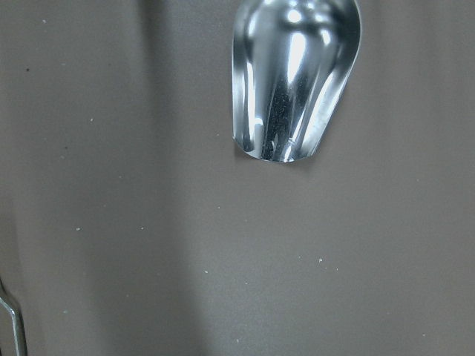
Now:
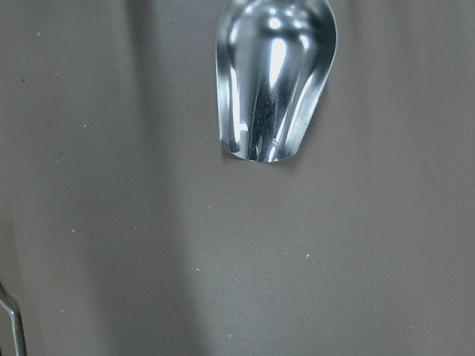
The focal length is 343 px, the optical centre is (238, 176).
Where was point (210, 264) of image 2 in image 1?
[219, 266]
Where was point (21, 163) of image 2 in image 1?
[24, 157]
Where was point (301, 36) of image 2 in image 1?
[322, 30]
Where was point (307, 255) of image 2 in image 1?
[320, 260]
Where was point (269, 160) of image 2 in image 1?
[284, 160]
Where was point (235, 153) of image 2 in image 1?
[249, 153]
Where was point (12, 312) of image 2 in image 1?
[13, 311]
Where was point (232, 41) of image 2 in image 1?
[250, 33]
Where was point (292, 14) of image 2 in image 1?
[313, 7]
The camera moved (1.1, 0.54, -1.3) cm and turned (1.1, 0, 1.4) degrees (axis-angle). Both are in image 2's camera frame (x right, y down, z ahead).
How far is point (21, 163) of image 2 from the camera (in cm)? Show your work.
In image 1: (24, 157)
Lens distortion: small
Without the rotation = (24, 157) rotated by (-1.1, 0, -1.4) degrees = (24, 169)
Disparity in y = 169 - 163 = 6 px, too small to triangulate
Depth ~ 30.5 cm
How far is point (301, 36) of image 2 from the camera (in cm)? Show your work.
In image 1: (322, 30)
Lens distortion: small
Without the rotation = (322, 30) rotated by (-1.1, 0, -1.4) degrees = (318, 36)
Disparity in x = 318 - 301 = 17 px
Pixels from centre = 318 - 238 = 80 px
Depth = (focal length * move right - pixels from centre * move ahead) / disparity = (343 * 1.1 - 80 * (-1.3)) / 17 = (377.3 - (-104)) / 17 = 481.3 / 17 = 28.3 cm
